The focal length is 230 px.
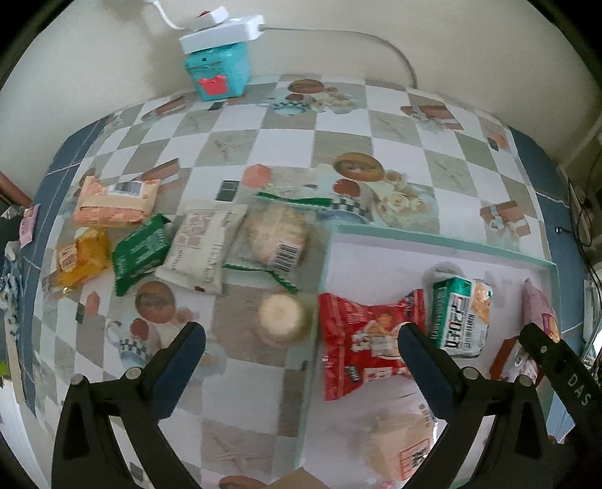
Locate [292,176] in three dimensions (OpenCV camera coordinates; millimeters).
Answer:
(-8, -82, 224)

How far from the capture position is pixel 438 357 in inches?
2.83

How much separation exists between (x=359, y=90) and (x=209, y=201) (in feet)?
0.891

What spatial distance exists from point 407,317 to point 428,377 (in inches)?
3.57

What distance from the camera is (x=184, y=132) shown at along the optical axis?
0.862 ft

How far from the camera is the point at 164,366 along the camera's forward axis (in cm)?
6.7

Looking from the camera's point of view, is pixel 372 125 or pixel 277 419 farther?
pixel 372 125

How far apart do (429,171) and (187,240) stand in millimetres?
265

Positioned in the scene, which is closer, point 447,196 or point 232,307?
point 232,307

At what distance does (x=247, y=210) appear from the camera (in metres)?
0.213

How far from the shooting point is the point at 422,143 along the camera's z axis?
23.8 cm

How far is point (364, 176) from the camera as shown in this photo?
0.727ft

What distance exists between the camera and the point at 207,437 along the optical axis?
149 mm

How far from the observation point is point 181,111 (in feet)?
0.933

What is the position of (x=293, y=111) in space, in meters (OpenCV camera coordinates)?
(-0.009, -0.192, 0.260)

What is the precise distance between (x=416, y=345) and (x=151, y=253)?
209 mm

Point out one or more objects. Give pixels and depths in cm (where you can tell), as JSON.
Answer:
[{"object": "orange packet", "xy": [112, 203], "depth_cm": 17.9}, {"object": "red packet", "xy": [361, 350], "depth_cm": 13.8}, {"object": "white packet", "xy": [199, 252], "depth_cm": 18.2}, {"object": "green packet", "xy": [140, 252], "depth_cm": 17.9}, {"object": "pale wrapped bun", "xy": [398, 447]}, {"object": "round clear-wrapped cake", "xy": [282, 318]}]

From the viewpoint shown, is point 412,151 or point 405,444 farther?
point 412,151
